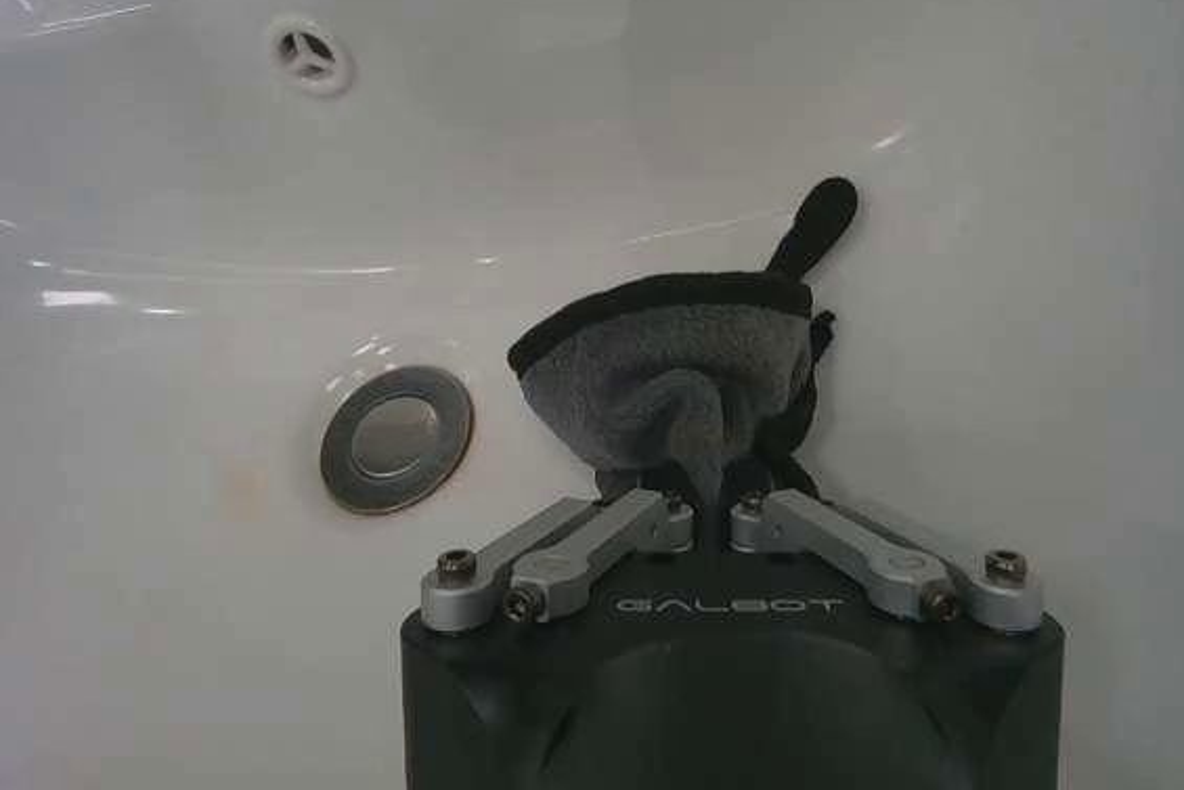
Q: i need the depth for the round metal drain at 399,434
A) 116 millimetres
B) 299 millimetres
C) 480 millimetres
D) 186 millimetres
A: B
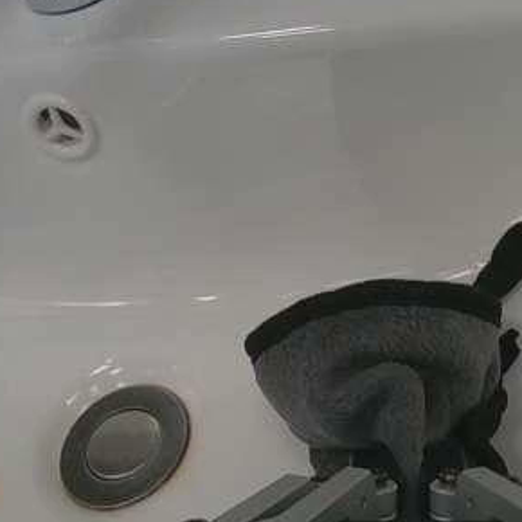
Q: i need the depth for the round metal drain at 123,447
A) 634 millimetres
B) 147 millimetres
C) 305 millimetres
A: C
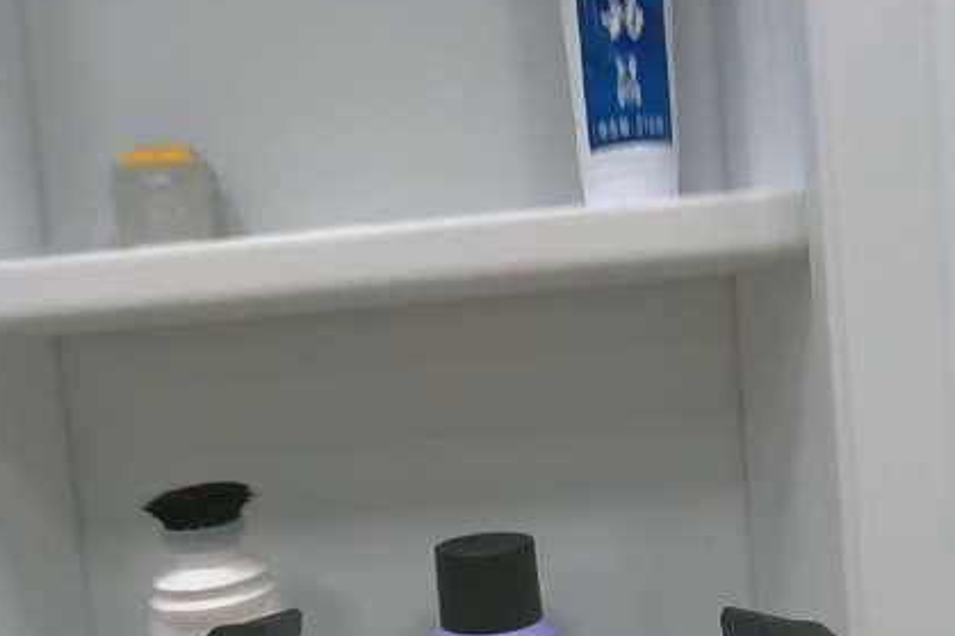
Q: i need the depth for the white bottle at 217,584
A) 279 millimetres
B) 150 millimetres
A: A
